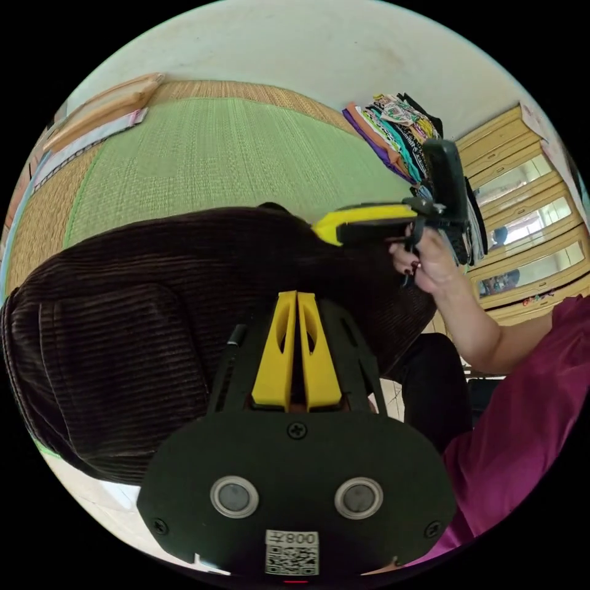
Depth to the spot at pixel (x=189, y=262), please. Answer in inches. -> 6.4 inches
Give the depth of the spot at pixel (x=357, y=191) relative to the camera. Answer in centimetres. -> 43.2 centimetres
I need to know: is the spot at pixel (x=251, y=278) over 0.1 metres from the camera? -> yes
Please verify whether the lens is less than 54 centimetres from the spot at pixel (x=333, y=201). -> yes
